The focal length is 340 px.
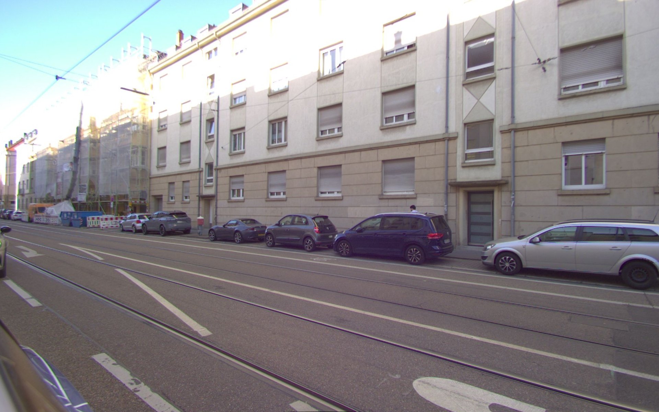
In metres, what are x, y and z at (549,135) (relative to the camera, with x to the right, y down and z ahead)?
(7.96, -2.39, 12.12)

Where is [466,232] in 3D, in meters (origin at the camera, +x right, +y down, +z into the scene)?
(5.85, 1.10, 14.06)

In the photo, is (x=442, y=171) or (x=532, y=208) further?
(x=442, y=171)

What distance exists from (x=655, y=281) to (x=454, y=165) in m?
7.60

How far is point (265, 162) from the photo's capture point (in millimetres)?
21749

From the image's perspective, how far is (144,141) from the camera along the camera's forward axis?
107 feet

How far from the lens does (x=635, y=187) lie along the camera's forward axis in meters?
10.6

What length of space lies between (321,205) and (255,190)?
19.0 ft

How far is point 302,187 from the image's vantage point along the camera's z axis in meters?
19.7

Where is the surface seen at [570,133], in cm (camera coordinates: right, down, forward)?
(841, -238, 1167)

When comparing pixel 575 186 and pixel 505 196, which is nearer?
pixel 575 186

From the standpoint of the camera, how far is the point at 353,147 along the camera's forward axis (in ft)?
57.0

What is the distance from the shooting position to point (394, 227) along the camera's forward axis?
11.7 m

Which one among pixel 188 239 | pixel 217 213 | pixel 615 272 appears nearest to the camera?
pixel 615 272

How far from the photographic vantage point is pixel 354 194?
57.1ft

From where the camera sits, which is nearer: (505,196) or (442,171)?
(505,196)

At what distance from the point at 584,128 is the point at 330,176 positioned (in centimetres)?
1115

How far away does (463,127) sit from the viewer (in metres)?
14.0

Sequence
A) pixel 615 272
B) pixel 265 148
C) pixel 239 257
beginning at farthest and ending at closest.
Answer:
pixel 265 148, pixel 239 257, pixel 615 272

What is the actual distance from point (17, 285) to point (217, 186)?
18.9m

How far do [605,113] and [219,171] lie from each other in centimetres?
2182

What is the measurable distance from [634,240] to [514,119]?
6263 millimetres

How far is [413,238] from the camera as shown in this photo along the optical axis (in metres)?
11.0
